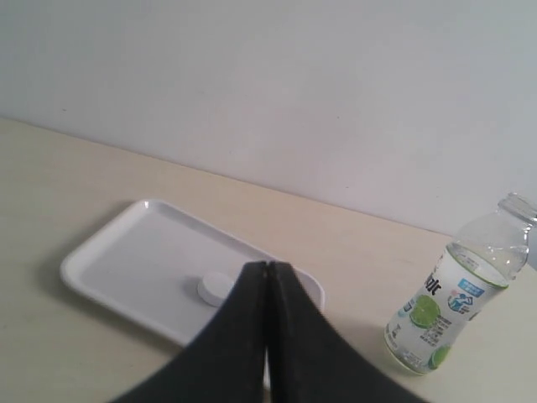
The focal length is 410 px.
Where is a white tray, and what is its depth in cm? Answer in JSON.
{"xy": [110, 255], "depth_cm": 42.6}
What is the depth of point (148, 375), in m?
0.33
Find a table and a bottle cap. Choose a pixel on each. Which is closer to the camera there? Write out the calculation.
Table: at (50, 168), depth: about 51.8 cm
Bottle cap: at (212, 289), depth: about 42.8 cm
Compare the depths: 42.8 < 51.8
Answer: bottle cap
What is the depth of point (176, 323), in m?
0.39
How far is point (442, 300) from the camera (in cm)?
42.5
